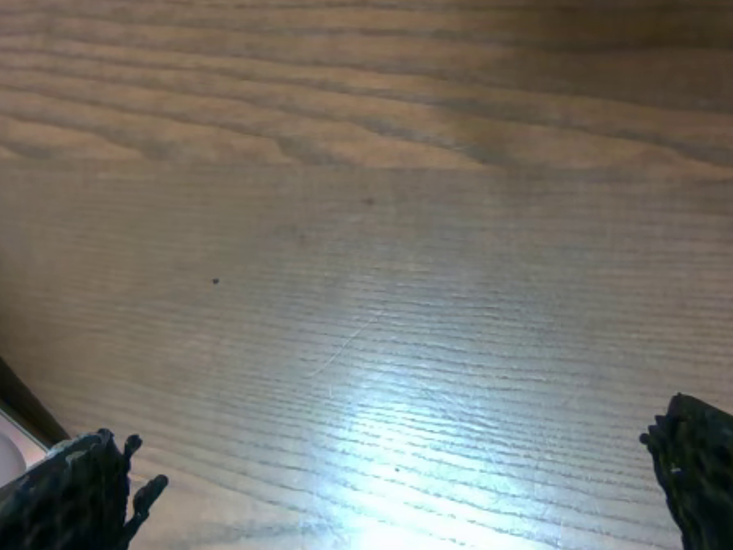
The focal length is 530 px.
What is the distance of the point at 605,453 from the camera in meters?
0.231

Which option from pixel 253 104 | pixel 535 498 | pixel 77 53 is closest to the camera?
pixel 535 498

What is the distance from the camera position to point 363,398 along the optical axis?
0.260 m

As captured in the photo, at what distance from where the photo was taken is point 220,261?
27.6 centimetres

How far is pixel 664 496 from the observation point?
81 millimetres

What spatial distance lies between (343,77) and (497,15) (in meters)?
0.074

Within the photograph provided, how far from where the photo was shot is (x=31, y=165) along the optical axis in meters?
0.305

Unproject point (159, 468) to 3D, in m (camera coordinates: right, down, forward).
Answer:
(-0.115, 0.108, 0.297)

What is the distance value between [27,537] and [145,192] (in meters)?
0.239

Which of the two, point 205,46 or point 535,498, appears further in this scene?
point 205,46

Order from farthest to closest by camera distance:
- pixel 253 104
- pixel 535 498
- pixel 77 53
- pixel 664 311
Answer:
pixel 77 53, pixel 253 104, pixel 535 498, pixel 664 311

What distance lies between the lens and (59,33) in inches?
11.53

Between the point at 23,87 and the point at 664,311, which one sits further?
the point at 23,87

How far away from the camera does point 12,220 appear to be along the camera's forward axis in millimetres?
312

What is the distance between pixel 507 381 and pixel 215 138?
0.186 metres

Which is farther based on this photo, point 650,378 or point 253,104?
point 253,104

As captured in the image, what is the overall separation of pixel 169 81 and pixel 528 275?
20.6cm

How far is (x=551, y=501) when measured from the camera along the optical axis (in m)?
0.239

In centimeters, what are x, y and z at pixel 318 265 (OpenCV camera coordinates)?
(-2.3, -0.5, 26.1)

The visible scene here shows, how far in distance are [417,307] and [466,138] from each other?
0.080 metres

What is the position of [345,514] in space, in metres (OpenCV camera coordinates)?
(-0.011, 0.120, 0.268)

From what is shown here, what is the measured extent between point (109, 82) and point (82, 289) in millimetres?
115

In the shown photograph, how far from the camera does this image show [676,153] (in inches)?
8.42
